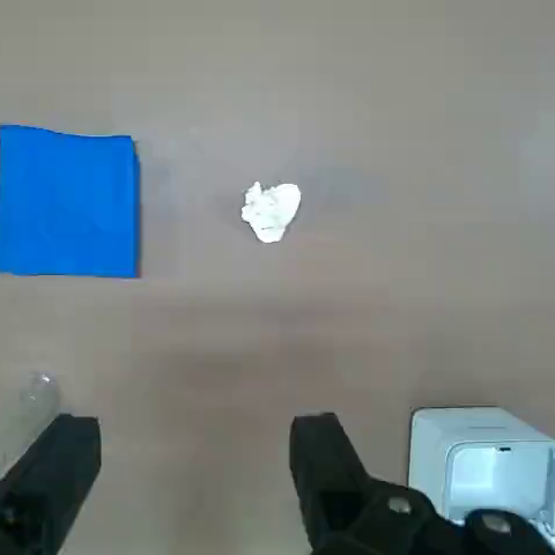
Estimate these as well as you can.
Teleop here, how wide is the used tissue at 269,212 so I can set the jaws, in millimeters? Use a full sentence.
To grasp the used tissue at 269,212, the gripper must open about 73 millimeters.
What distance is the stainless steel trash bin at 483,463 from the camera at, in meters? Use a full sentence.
The stainless steel trash bin at 483,463 has a depth from the camera of 0.660 meters.
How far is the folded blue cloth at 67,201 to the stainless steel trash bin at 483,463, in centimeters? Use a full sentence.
Between the folded blue cloth at 67,201 and the stainless steel trash bin at 483,463, the distance is 70.5 centimeters.
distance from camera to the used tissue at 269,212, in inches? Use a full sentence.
Measured from the camera, the used tissue at 269,212 is 24.0 inches away.
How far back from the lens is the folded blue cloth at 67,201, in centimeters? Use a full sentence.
The z-distance from the camera to the folded blue cloth at 67,201 is 58.8 centimeters.
